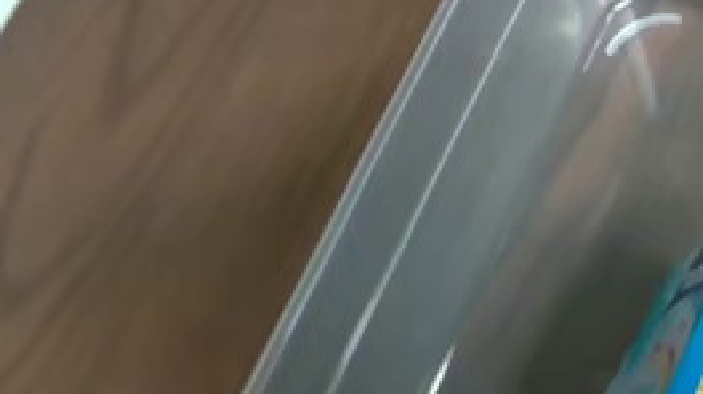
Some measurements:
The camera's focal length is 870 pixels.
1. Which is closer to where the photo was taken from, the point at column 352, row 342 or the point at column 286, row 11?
the point at column 352, row 342
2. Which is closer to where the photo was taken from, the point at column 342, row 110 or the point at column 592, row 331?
the point at column 592, row 331
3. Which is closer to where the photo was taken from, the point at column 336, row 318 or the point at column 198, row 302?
the point at column 336, row 318
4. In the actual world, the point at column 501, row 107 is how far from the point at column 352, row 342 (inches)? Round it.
4 inches
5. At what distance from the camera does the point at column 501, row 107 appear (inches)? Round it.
12 inches
